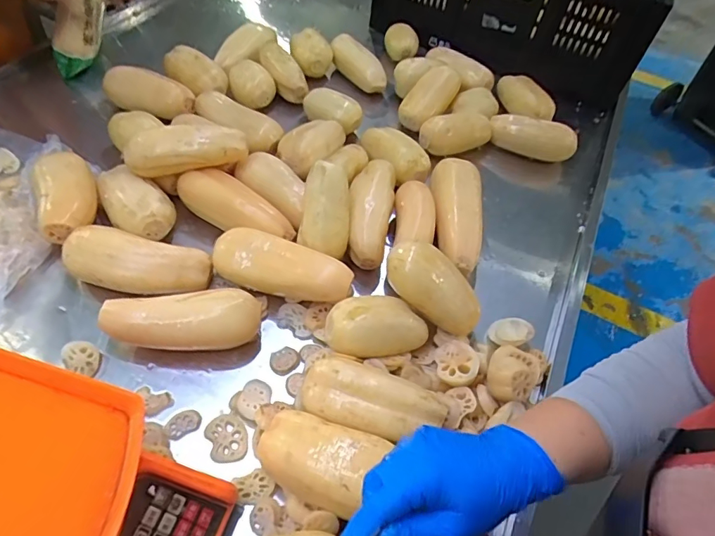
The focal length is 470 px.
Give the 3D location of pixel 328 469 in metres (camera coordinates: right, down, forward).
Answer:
(-0.028, 0.190, 0.442)

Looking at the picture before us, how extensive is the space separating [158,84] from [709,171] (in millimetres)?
2506

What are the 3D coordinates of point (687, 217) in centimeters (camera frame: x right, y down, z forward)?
(147.7, -22.5, 209.7)

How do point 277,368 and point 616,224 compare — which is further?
point 616,224

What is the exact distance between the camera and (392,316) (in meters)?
0.571

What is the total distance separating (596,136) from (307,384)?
0.800 m

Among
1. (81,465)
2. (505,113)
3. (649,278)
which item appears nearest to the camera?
(81,465)

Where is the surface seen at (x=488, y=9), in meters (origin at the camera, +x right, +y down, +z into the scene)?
(0.271, -0.533, 0.964)

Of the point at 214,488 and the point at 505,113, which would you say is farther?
the point at 505,113

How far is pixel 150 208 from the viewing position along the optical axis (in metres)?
0.650

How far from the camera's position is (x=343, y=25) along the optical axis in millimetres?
1198

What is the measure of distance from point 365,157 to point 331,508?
529 mm

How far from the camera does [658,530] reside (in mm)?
233

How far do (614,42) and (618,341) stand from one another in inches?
41.51

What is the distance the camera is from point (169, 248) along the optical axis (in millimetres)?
613

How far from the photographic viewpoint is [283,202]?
27.54 inches

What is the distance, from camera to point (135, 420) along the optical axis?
1.355 ft

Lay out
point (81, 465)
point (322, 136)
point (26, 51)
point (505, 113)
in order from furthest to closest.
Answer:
point (26, 51) → point (505, 113) → point (322, 136) → point (81, 465)

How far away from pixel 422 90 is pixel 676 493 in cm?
77.7

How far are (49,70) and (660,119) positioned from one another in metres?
2.528

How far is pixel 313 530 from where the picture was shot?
43.7cm

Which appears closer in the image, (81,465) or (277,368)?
(81,465)

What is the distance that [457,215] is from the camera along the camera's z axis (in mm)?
705
